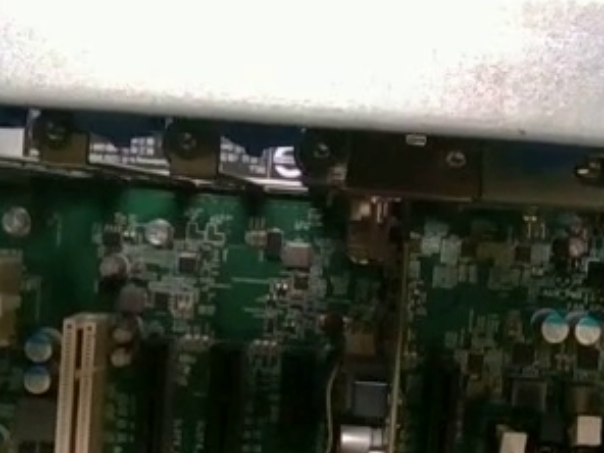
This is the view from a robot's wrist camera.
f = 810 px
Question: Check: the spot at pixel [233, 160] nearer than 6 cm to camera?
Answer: no

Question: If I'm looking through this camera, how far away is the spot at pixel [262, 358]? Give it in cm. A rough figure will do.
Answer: around 23 cm

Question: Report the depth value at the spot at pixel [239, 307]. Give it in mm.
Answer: around 233 mm

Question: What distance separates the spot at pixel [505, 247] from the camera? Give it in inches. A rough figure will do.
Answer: around 9 in

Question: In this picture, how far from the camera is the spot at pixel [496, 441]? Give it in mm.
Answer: around 231 mm

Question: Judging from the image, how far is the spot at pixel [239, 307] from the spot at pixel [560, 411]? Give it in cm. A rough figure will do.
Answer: around 10 cm

